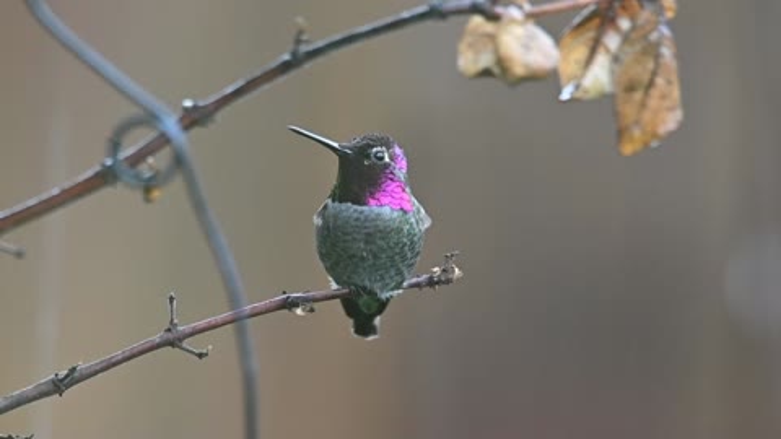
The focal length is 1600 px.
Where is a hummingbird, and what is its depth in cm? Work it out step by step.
Location: (368, 226)
Opposite edges: (366, 134), (371, 337)
Apparent size = √((371 − 366)² + (337 − 134)²) = 203 px
Real size ≈ 6.4 cm
Depth = focal length × real size ÷ apparent size = 1600 × 6.4 ÷ 203 = 50.4 cm
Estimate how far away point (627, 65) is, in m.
0.326
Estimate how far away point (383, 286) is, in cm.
49.3
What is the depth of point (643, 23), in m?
0.327
